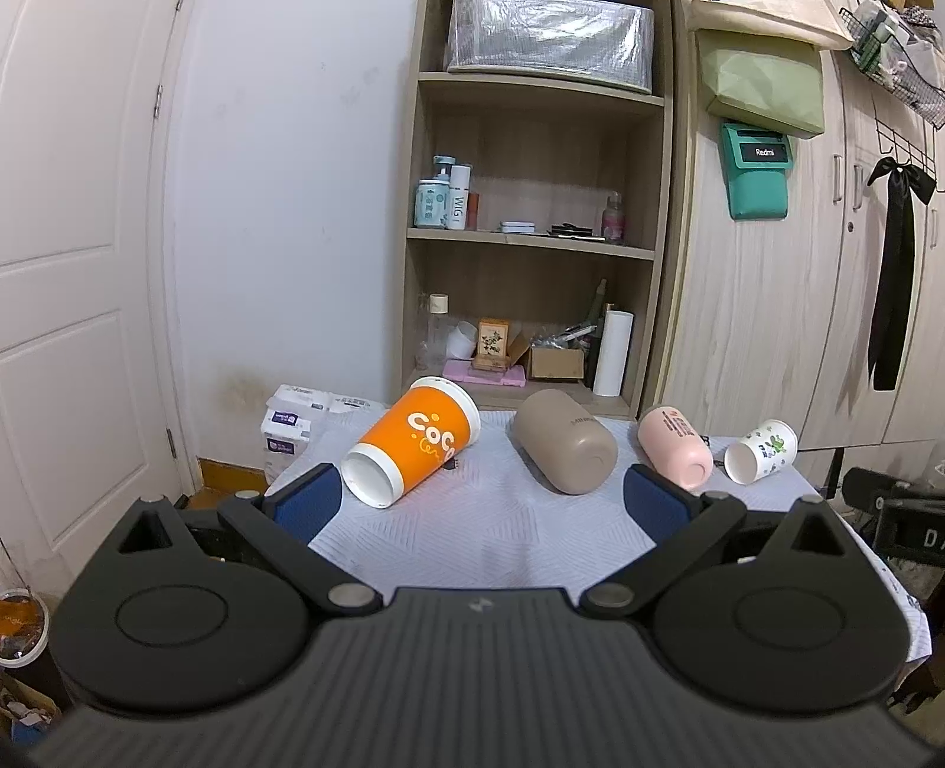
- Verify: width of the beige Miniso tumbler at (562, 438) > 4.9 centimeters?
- Yes.
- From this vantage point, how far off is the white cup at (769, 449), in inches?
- Estimated at 16.6 inches.
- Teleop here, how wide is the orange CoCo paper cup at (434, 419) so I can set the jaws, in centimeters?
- Just about 6.9 centimeters.
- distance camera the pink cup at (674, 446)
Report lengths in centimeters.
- Maybe 42.0 centimeters.
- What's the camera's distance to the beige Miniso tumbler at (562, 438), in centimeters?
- Looks like 40.1 centimeters.
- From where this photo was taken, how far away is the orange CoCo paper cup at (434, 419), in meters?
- Depth: 0.412 meters.
